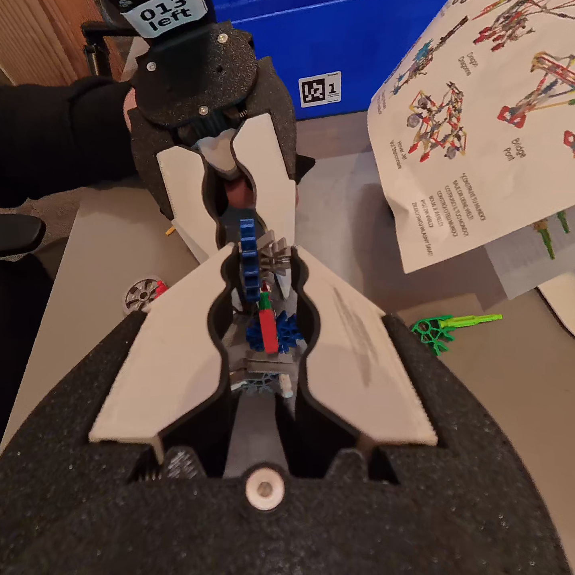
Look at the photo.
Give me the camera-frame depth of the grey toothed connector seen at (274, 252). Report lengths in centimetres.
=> 14.2
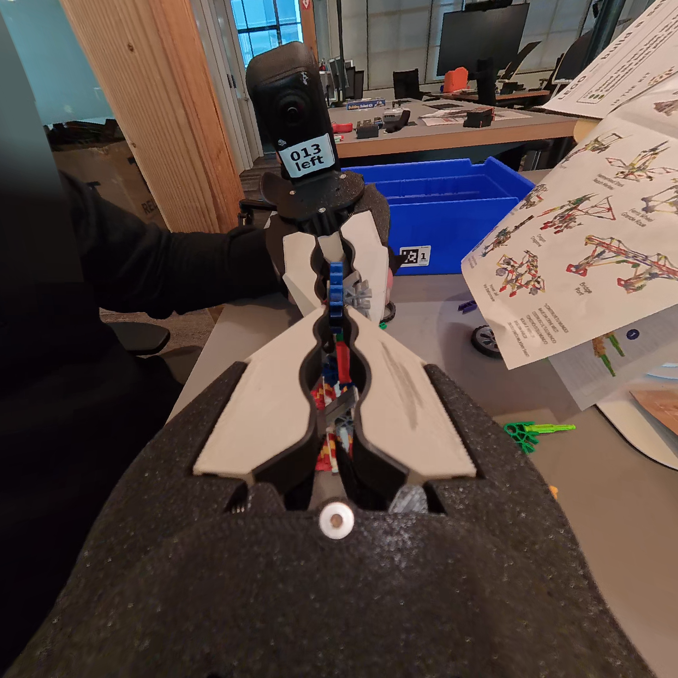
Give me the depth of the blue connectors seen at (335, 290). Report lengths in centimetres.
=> 13.6
